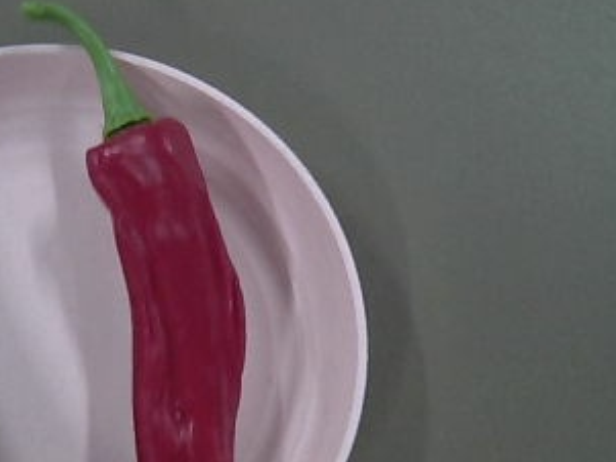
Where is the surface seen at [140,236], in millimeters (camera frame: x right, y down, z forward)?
(-51, 1, 286)

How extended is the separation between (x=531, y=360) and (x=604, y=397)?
0.03 m

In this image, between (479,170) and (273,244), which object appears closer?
(273,244)

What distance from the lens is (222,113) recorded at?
0.31 m

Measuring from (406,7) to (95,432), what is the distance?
0.610 ft

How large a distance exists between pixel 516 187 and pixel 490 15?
0.06 m

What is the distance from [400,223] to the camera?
13.16 inches

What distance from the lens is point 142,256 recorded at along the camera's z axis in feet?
0.94

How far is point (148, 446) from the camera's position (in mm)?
276

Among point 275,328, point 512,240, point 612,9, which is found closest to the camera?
point 275,328

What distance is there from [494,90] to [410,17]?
0.04 metres

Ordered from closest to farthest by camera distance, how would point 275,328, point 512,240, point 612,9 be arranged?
point 275,328 < point 512,240 < point 612,9

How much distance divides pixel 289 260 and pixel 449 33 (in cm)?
10.5

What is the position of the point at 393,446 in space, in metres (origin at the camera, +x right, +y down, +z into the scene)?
(0.029, 0.072, 0.314)

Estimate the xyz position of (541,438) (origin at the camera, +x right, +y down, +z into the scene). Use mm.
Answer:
(78, 69, 320)

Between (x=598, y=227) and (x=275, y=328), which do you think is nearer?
(x=275, y=328)

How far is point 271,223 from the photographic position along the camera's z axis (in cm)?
31.3

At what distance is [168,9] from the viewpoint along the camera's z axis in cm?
34.6

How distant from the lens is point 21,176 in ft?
1.04

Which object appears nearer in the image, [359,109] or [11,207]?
[11,207]

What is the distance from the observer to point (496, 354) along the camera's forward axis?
0.33m

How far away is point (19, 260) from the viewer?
1.019 feet

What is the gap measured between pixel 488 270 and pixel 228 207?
92 millimetres
